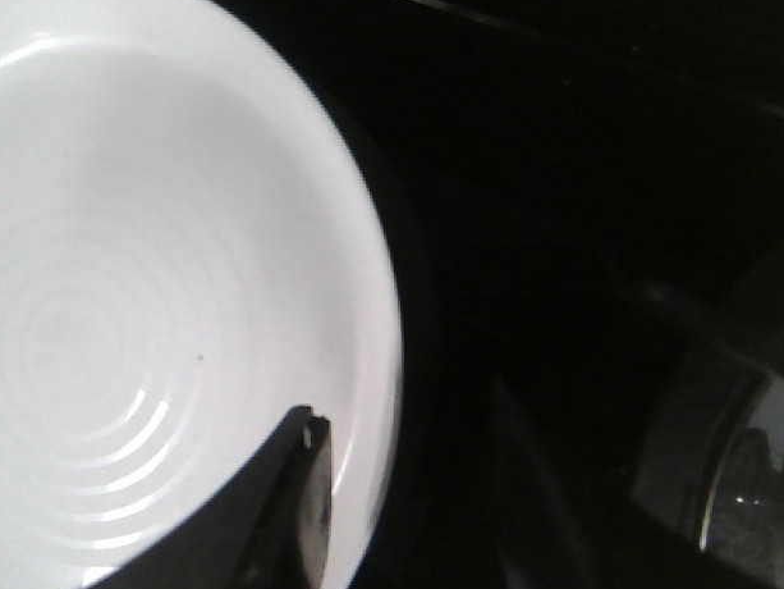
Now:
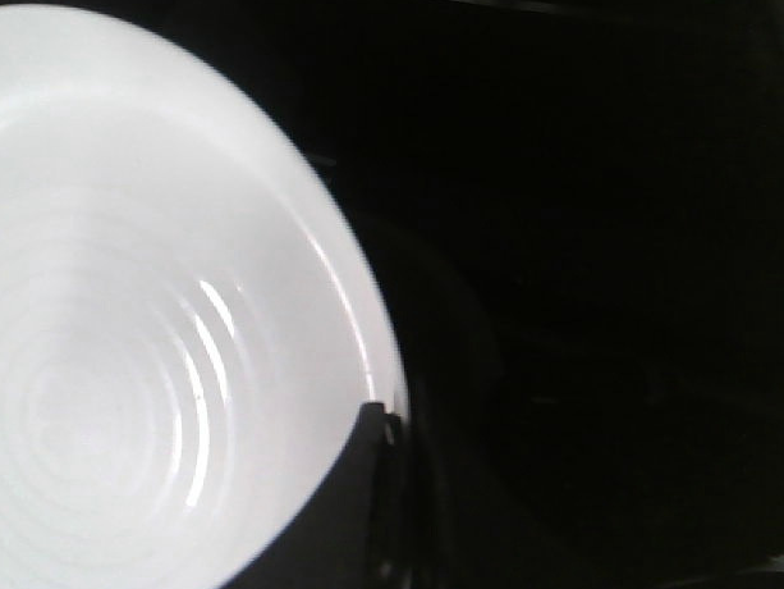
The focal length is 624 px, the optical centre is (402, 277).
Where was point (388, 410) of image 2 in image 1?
on the gripper
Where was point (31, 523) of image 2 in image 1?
out of view
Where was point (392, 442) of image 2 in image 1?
on the gripper
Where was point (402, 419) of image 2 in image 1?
on the gripper
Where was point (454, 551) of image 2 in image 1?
on the gripper
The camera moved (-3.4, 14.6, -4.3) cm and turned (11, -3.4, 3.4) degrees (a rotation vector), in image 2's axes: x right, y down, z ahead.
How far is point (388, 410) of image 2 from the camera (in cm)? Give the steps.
Same point in image 1: it moves with the camera, so can't triangulate
Depth by eye: about 11.0 cm
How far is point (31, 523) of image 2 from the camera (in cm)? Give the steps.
Same point in image 1: out of view, so can't triangulate
Depth by eye: about 12.6 cm
